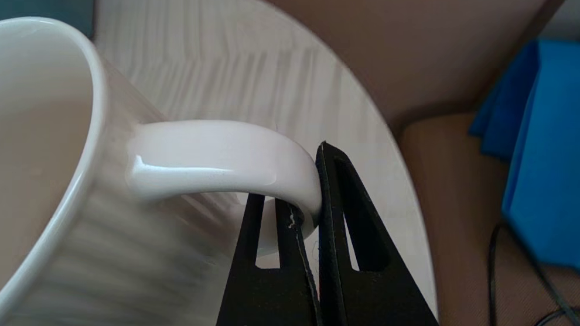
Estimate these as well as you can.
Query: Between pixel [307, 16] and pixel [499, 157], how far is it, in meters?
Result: 0.335 m
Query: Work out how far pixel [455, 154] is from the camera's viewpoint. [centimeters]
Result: 55.8 cm
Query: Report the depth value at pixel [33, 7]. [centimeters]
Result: 27.8 cm
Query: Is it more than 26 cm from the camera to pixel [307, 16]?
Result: yes
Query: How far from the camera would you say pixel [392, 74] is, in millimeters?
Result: 546 mm
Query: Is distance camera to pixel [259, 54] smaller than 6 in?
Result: no
